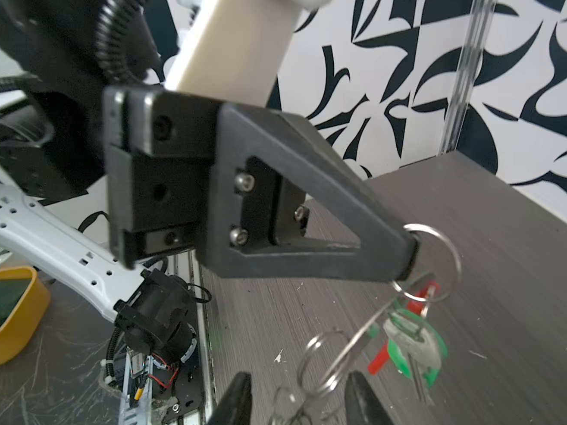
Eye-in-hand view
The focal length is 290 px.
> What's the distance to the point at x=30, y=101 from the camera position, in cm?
16.8cm.
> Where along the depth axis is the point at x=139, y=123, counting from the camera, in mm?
95mm.
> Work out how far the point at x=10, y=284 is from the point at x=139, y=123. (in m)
0.654m.
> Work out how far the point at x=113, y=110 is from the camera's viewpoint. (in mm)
101mm.
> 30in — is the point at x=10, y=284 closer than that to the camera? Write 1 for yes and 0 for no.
1
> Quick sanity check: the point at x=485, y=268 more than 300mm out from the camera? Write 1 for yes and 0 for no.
1
